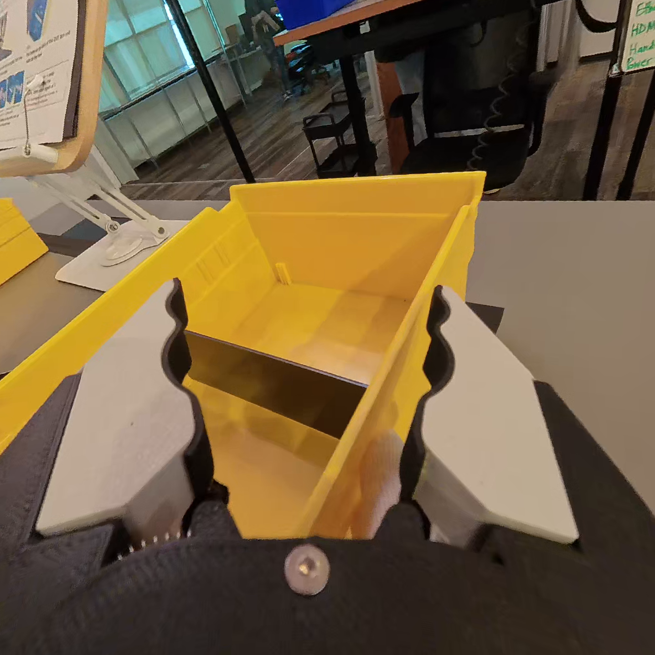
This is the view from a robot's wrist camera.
Operator: When you look at this picture and think about how far things are from the camera, which would you say is nearer, the grey table @ (602, 329) or the document stand @ (48, 36)?
Robot: Comparing how far the grey table @ (602, 329) and the document stand @ (48, 36) are from the camera, the nearer is the grey table.
Operator: When you look at this picture and think about how far things are from the camera, which would you say is nearer, the point at (226, 256) or the black divider @ (271, 381)?
Robot: Comparing how far the point at (226, 256) and the black divider @ (271, 381) are from the camera, the nearer is the black divider @ (271, 381).
Operator: When you look at this picture and think about how far things are from the camera, which would you say is nearer, the point at (575, 498) or the yellow bin @ (342, 249)?
Robot: Comparing how far the point at (575, 498) and the yellow bin @ (342, 249) are from the camera, the nearer is the point at (575, 498).
Operator: When you look at this picture and think about how far things are from the camera, which would you say is nearer, the point at (601, 37) or the point at (93, 152)?
Robot: Comparing how far the point at (601, 37) and the point at (93, 152) are from the camera, the nearer is the point at (601, 37).
